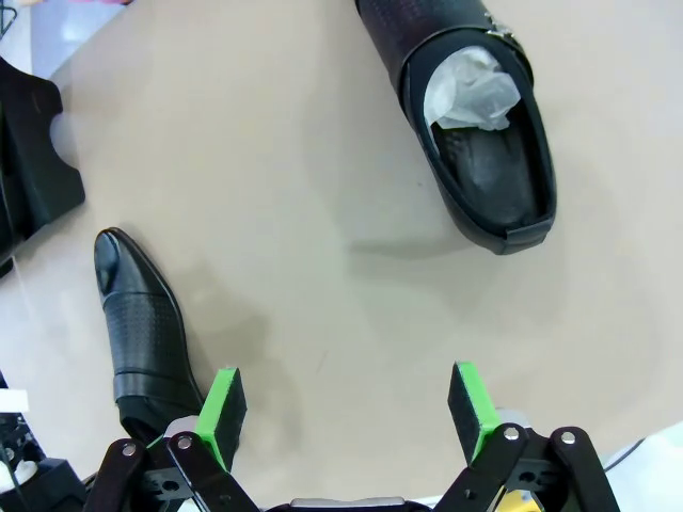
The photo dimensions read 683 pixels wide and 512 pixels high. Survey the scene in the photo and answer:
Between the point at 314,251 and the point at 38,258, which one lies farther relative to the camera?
the point at 38,258

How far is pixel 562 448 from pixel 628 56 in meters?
0.303

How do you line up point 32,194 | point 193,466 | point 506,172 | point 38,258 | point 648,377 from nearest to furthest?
1. point 193,466
2. point 506,172
3. point 648,377
4. point 32,194
5. point 38,258

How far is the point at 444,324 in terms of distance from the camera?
303mm

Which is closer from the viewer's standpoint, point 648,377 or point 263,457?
point 648,377

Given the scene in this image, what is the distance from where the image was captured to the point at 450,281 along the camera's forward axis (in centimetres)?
29.4

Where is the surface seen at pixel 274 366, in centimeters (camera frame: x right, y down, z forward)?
(-6.3, 9.5, 35.0)

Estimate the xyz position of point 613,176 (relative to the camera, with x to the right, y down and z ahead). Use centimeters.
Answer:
(20.9, -6.8, 24.3)

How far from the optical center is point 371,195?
293 mm

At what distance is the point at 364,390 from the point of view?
0.334 meters

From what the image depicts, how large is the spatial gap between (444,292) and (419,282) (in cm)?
2.1

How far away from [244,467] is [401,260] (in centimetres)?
30.1

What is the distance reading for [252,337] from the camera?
348mm

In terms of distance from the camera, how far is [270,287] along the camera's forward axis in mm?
332

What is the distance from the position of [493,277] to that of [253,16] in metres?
0.294

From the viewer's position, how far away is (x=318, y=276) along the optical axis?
31.9cm

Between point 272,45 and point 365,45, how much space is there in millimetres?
78

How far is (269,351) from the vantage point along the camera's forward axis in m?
0.348

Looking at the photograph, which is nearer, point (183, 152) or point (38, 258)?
point (183, 152)

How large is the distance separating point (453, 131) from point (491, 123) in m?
0.023

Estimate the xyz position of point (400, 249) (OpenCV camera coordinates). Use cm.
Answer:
(4.5, -1.2, 29.7)

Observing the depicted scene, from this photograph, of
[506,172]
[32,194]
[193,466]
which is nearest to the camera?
[193,466]

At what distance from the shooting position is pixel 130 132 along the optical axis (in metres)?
0.331
